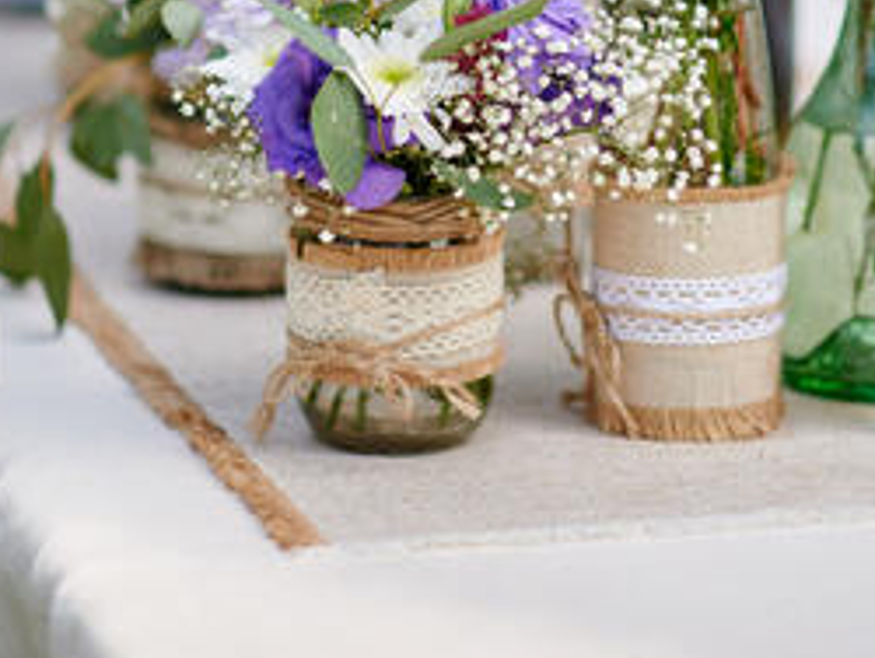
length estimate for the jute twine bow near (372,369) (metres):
0.09
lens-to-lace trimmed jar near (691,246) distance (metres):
1.39
